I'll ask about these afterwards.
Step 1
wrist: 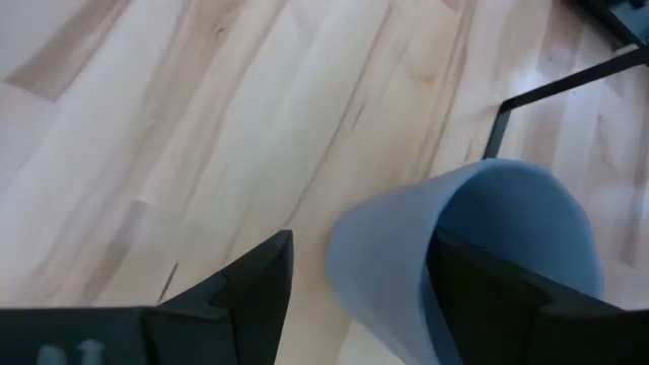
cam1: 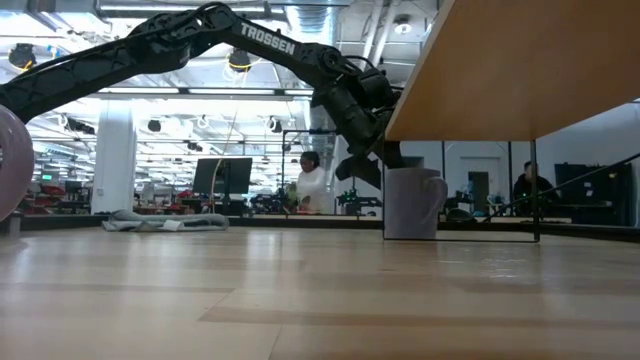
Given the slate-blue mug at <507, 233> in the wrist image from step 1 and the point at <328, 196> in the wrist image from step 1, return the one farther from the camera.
The point at <328, 196> in the wrist image from step 1.

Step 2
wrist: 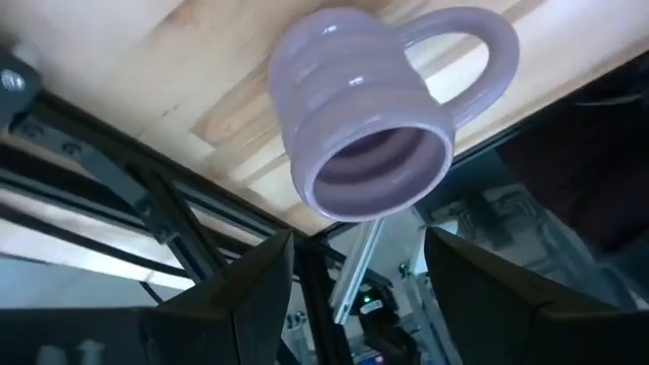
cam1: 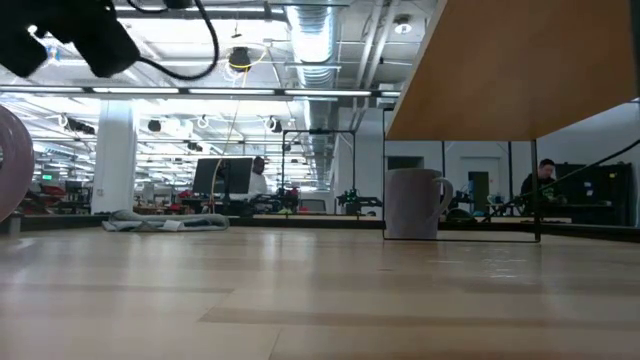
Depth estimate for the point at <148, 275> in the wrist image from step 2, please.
37.1 centimeters.

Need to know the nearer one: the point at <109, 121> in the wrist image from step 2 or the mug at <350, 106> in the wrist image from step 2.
The mug at <350, 106> in the wrist image from step 2.

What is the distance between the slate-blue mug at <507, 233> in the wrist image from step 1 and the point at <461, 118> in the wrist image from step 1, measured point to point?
10.9 centimeters.

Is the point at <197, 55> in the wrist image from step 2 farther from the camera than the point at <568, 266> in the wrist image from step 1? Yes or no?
Yes.

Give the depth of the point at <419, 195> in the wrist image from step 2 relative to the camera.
18.8 centimeters.

